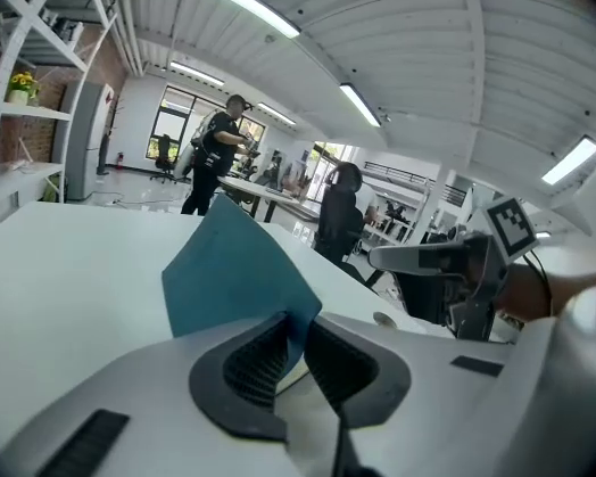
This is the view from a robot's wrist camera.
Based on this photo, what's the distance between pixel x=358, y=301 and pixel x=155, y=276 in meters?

It comes to 0.393 metres.

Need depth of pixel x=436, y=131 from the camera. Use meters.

Approximately 2.395 metres.

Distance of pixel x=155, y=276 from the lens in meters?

Somewhere near 0.210 metres.

